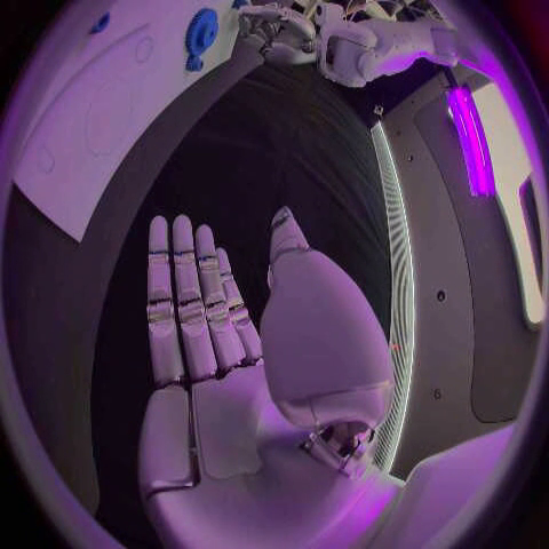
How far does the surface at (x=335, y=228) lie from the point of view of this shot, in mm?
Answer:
I'd say 844 millimetres.
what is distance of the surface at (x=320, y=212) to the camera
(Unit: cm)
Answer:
That's 80.4 centimetres.
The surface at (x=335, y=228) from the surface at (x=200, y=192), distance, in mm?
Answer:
I'd say 721 millimetres.
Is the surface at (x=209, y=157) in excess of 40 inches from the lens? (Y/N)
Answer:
N
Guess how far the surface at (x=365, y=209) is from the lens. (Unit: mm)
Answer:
I'd say 1050 millimetres.
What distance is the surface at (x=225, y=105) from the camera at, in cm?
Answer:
It's 61.6 centimetres away.
